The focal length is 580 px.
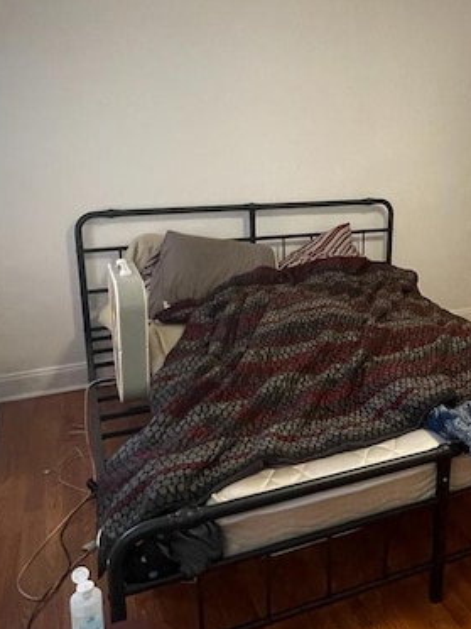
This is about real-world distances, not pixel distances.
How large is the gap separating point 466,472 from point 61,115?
261 centimetres

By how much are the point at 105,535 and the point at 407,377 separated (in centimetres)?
106

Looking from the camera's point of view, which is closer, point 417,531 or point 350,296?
point 417,531

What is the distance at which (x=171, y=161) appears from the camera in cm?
335

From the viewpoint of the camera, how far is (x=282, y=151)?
3482 millimetres

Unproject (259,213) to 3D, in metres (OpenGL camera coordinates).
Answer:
(0.17, 0.64, -3.55)

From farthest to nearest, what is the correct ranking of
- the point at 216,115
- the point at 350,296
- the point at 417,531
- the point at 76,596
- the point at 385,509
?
the point at 216,115 > the point at 350,296 > the point at 417,531 > the point at 385,509 > the point at 76,596

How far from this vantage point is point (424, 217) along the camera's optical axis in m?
3.88

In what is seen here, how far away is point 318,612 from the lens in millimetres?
1943

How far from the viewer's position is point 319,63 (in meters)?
3.36

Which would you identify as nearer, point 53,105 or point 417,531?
point 417,531

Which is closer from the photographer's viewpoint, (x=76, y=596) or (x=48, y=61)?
(x=76, y=596)

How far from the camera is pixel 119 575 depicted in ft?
5.31

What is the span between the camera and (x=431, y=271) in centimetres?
401

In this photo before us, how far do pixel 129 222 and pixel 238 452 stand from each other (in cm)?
195

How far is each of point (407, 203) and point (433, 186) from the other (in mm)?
232

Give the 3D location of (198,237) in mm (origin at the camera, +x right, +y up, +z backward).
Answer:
(-174, 443, -3261)

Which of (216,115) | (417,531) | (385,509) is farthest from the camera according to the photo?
(216,115)

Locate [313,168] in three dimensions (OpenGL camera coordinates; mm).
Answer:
(511, 938, -3559)

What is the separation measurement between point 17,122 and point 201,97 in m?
0.95

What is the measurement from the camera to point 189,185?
3406mm

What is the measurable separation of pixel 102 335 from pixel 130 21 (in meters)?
1.72

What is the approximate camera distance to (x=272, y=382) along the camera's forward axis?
2.04m
